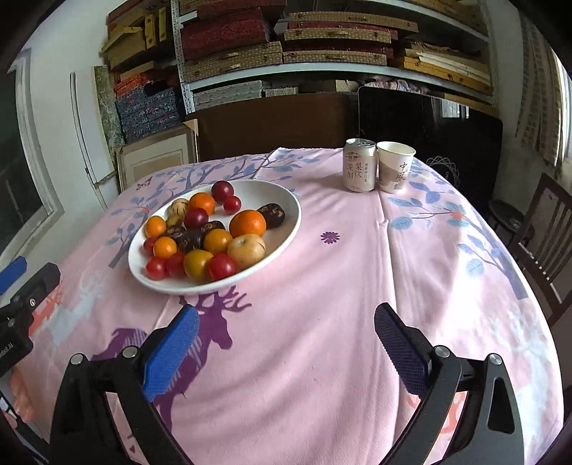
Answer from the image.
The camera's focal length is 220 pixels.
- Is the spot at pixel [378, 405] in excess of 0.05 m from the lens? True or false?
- True
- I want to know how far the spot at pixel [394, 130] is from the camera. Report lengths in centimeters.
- I'd say 86.6 cm.
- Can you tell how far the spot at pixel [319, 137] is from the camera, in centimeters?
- Around 101.7 cm.
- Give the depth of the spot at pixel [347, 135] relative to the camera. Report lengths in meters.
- Around 0.993 m.
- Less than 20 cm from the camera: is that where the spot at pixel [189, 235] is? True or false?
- False
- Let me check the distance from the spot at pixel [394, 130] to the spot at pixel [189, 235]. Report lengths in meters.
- Looks like 1.032 m.
